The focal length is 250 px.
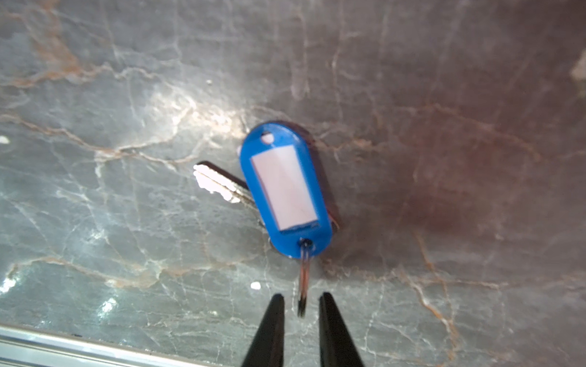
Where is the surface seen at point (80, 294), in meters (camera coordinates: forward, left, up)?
(0.125, 0.103, -0.050)

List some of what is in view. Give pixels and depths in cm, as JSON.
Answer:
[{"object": "keys", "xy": [286, 186], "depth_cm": 8.1}]

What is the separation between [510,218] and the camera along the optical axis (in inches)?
3.32

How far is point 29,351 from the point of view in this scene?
0.527 ft

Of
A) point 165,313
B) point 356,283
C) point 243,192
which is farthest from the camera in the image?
point 165,313

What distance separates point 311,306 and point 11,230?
13.0cm

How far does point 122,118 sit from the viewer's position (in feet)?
0.247

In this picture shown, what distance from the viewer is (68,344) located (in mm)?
153

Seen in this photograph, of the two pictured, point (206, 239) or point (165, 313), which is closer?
point (206, 239)

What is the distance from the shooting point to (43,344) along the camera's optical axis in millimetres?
156

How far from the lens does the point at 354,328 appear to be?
12.5cm

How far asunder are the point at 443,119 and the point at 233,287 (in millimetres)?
103

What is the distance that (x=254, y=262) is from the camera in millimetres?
105

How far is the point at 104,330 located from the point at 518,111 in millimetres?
206

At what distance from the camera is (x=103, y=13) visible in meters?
0.061

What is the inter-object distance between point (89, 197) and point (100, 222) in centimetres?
1.1

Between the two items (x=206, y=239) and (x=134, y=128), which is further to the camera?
(x=206, y=239)

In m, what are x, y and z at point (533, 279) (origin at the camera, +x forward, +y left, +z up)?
(0.099, -0.097, -0.036)
